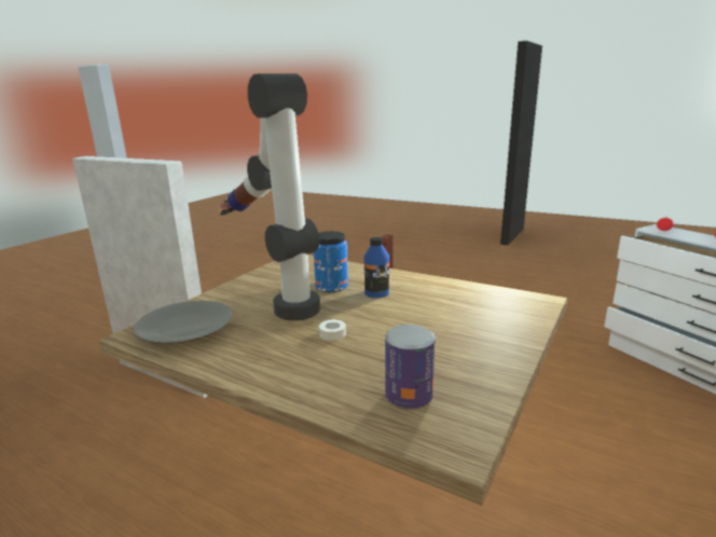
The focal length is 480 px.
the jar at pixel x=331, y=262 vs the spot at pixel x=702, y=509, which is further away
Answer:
The spot at pixel x=702, y=509.
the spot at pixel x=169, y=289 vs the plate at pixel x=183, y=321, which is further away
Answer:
The spot at pixel x=169, y=289.
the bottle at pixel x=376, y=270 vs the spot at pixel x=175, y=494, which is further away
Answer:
The spot at pixel x=175, y=494.
